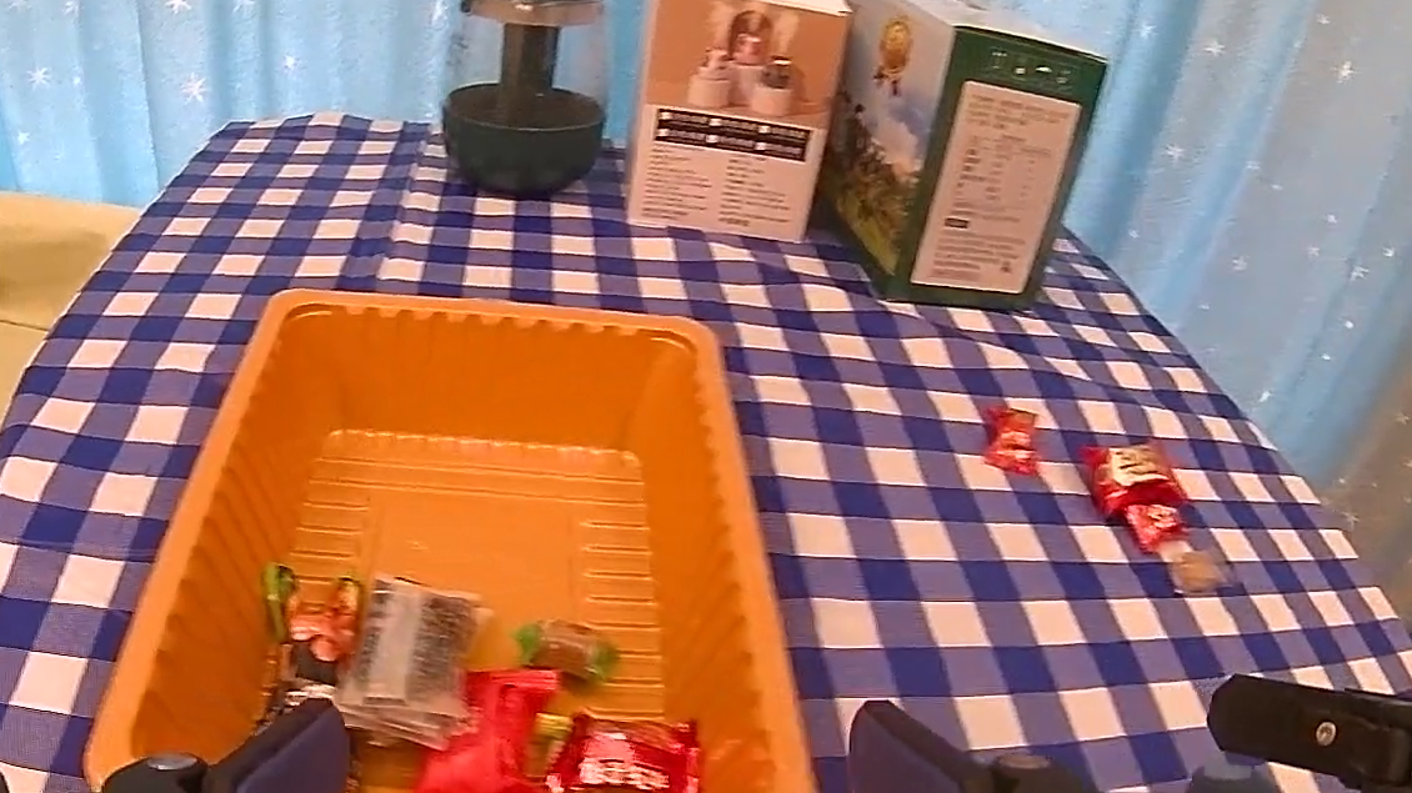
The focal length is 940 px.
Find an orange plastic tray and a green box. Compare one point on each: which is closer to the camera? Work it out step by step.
Orange plastic tray: at (537, 460), depth ≈ 45.1 cm
Green box: at (961, 110), depth ≈ 52.4 cm
Depths: 45.1 < 52.4
Answer: orange plastic tray
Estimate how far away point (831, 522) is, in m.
0.443
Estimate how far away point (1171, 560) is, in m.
0.448
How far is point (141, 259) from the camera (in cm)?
55.4
